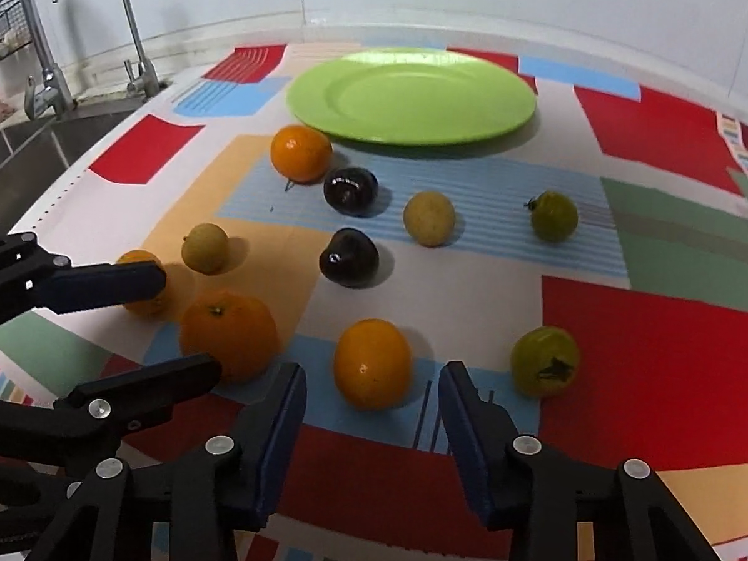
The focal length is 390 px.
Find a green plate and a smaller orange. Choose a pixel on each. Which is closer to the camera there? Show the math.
Green plate: at (411, 96), depth: about 32.5 cm
Smaller orange: at (373, 363), depth: about 13.1 cm
Depths: 13.1 < 32.5
Closer to the camera: smaller orange
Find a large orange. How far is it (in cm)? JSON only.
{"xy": [231, 336], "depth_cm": 13.8}
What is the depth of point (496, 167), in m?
0.252
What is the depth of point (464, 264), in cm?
19.5
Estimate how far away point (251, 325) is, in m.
0.142
